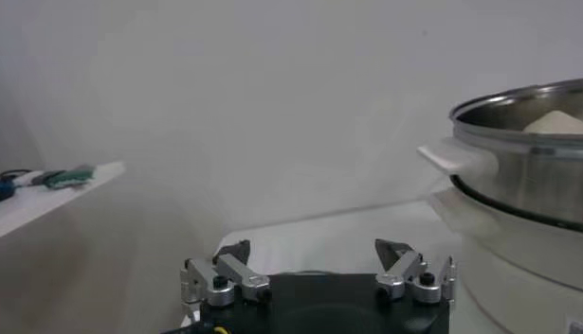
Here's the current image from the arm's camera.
I want to know how far the point at x=215, y=80 is from the camera.
=> About 0.592 m.
What's the distance between the point at x=323, y=29 and the point at x=475, y=216?
=> About 0.416 m.
which is deeper the point at x=360, y=124 or the point at x=535, y=172
=> The point at x=360, y=124.
Determine whether the point at x=323, y=29 is positioned at a distance of less than 0.24 m from the camera. Yes or no?
=> No.
Please report the distance between the lens and the point at x=503, y=150.
=> About 0.255 m.
Is it more than 0.2 m from the camera to the point at x=475, y=216? Yes or no?
=> Yes.
How far is the point at x=179, y=136 away from the point at x=360, y=124?
=> About 0.359 m.
